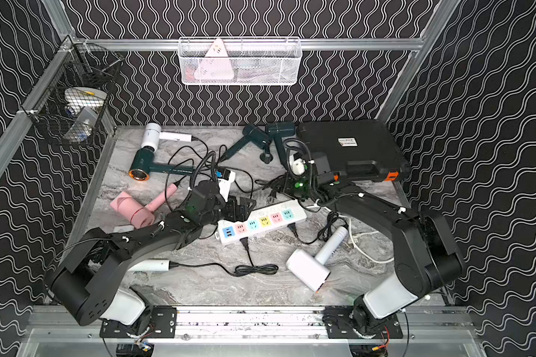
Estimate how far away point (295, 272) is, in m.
0.81
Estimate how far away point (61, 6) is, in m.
0.86
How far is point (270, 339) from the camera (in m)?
0.75
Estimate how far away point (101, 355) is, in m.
0.71
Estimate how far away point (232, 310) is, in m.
0.79
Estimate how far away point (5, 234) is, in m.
0.68
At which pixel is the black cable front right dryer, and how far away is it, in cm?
(326, 231), 92.3 cm
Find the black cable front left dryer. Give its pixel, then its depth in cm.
(254, 268), 83.6 cm
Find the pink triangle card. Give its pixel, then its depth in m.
(216, 63), 0.933 m
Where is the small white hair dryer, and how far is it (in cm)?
(152, 133), 113.8 cm
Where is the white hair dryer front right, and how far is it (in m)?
(309, 269), 0.812 m
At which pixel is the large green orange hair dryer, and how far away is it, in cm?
(143, 163), 105.3 cm
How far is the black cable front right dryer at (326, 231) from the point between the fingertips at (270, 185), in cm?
24.0
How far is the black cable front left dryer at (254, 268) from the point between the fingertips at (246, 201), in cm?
20.1
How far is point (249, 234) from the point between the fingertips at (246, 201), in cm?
12.4
